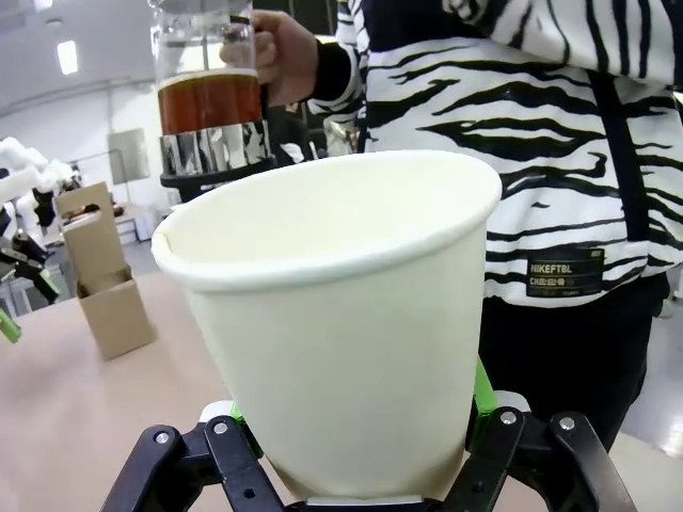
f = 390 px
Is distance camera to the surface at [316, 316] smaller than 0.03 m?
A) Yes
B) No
B) No
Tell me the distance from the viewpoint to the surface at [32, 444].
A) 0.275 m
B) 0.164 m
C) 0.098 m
A) 0.275 m
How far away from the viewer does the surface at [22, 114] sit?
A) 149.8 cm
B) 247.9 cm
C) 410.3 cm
C) 410.3 cm
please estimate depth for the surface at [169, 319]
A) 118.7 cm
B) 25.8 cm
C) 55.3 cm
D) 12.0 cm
C) 55.3 cm
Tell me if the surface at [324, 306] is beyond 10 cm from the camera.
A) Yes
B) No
B) No
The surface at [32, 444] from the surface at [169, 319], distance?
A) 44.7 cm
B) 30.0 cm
B) 30.0 cm
